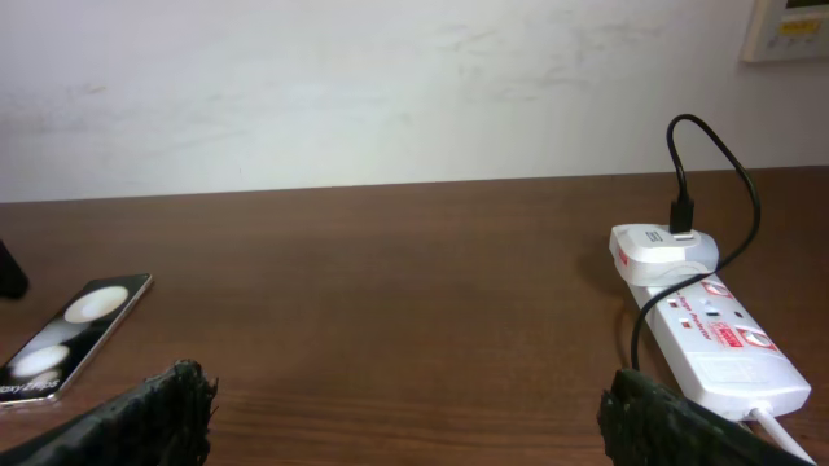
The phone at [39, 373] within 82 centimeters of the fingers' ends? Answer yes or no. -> yes
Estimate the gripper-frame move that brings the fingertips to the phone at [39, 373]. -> 30.6 centimeters left, 17.7 centimeters down, 18.9 centimeters forward
